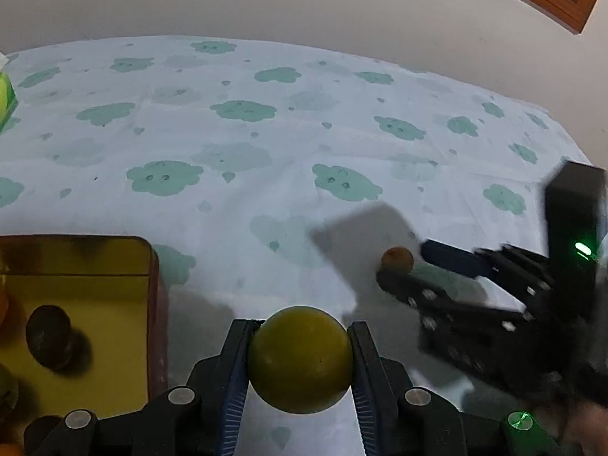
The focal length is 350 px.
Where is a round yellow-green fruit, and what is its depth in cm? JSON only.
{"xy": [300, 355], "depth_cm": 9.7}
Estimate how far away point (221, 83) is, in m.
0.392
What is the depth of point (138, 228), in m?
0.249
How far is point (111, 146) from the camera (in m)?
0.297
